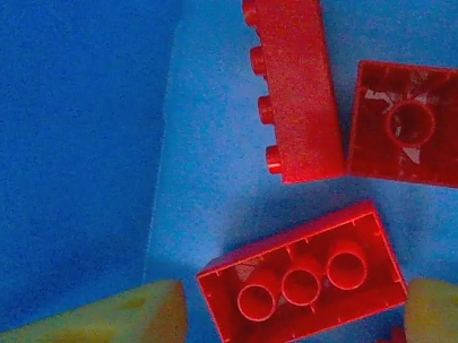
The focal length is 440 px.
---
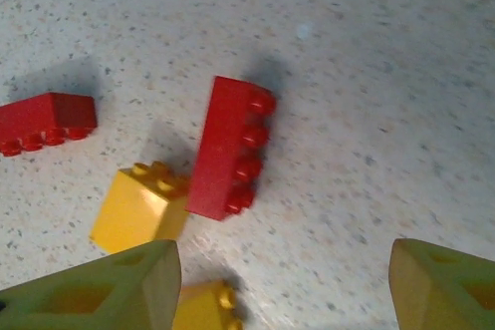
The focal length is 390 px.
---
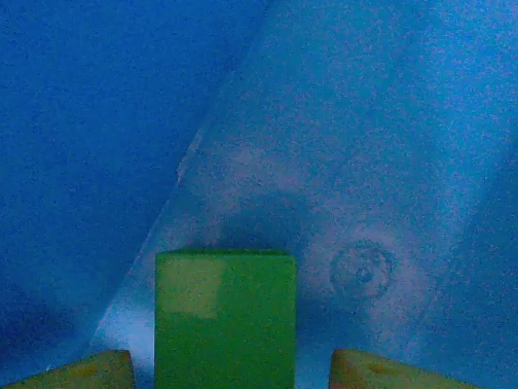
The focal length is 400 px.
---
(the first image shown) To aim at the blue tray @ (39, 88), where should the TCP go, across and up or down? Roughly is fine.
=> For a straight-on approach to the blue tray @ (39, 88), shift the end effector 6 cm to the left and 4 cm up.
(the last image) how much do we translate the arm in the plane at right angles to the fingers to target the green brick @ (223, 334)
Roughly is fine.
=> For a straight-on approach to the green brick @ (223, 334), shift the end effector 0 cm to the left and 1 cm up.
